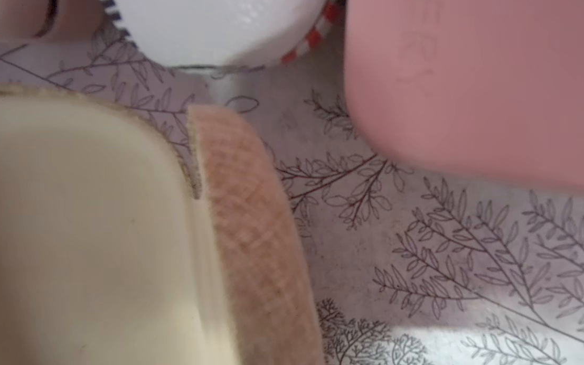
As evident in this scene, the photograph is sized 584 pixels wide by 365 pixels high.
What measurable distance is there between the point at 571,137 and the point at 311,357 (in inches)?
2.63

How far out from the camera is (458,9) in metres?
0.066

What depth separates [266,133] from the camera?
0.391 feet

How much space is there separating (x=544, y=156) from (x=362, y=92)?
3.9cm

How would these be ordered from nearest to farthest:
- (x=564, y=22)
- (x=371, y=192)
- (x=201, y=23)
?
(x=564, y=22) < (x=201, y=23) < (x=371, y=192)

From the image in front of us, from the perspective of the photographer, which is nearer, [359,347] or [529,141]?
[529,141]

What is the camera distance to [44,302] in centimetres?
9.3

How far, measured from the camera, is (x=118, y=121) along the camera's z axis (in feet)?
0.310

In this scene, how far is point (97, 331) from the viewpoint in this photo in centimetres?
9.7

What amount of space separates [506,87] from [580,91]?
0.54 inches

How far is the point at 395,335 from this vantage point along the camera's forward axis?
11.5 centimetres

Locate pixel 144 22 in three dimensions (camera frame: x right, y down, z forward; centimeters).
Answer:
(-3.1, -3.2, 9.1)

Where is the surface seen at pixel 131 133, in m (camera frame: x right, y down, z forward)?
(-0.036, -0.010, 0.096)

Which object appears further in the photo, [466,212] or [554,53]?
[466,212]

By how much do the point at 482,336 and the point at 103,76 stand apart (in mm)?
149

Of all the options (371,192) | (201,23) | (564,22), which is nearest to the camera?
(564,22)

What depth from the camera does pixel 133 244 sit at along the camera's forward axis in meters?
0.098

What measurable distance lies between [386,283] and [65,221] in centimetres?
8.7

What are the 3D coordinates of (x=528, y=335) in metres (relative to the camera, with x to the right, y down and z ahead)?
(0.076, 0.046, 0.097)

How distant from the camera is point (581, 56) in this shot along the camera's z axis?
0.059m

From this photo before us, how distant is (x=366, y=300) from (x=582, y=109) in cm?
8.3

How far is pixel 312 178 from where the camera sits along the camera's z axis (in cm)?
11.7
